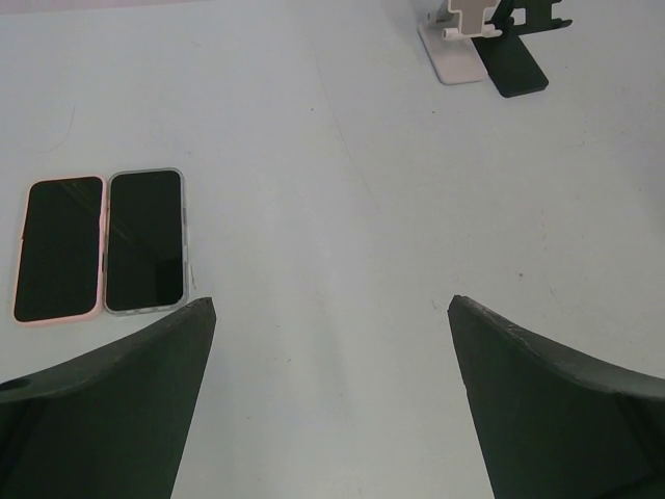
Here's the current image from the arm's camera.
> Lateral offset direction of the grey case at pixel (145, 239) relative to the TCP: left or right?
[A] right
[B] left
[B] left
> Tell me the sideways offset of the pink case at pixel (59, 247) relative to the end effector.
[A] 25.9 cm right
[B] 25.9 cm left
[B] 25.9 cm left
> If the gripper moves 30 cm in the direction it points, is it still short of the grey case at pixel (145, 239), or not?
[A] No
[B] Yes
[A] No
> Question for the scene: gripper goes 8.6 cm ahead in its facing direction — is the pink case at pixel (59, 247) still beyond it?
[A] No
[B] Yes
[B] Yes
